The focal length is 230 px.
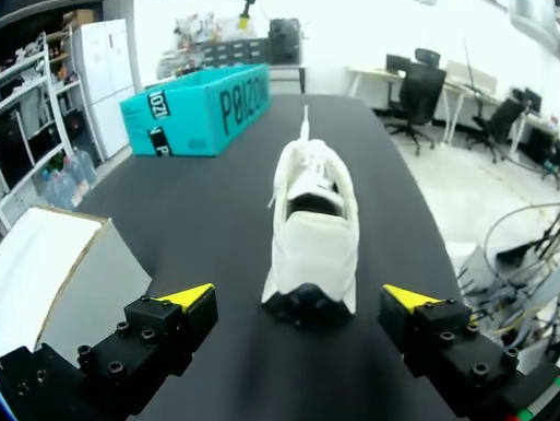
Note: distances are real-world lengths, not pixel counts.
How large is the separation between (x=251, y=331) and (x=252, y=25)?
3144 millimetres

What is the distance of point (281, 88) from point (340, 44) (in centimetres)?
102.8

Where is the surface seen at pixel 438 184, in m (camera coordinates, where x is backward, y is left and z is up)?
(-1.618, -1.337, 0.214)

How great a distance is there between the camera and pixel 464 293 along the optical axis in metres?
0.750

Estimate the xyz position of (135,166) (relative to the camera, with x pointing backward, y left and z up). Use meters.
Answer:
(-0.483, 0.358, 0.102)

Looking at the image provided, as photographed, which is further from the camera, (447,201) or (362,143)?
(447,201)

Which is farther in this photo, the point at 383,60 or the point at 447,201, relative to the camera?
the point at 383,60

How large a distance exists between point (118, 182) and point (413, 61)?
237.1 centimetres

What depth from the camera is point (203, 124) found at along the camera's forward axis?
1.410ft

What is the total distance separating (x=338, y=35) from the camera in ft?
7.418

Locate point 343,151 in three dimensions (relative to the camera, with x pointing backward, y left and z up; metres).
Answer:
(-0.471, -0.135, 0.127)

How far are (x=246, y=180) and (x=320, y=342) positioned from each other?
0.951ft

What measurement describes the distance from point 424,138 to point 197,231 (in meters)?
2.898

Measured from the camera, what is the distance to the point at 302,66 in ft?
7.718

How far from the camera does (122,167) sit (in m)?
0.487

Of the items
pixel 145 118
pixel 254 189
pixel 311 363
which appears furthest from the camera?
pixel 145 118

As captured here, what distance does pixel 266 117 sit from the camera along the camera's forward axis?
66.4 centimetres

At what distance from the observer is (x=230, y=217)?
0.327 meters

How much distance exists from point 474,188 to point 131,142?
2.414 metres

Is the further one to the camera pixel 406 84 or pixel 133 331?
pixel 406 84

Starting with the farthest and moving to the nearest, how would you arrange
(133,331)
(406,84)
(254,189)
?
1. (406,84)
2. (254,189)
3. (133,331)

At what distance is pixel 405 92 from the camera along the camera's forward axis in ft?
5.933

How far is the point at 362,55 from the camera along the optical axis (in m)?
2.374
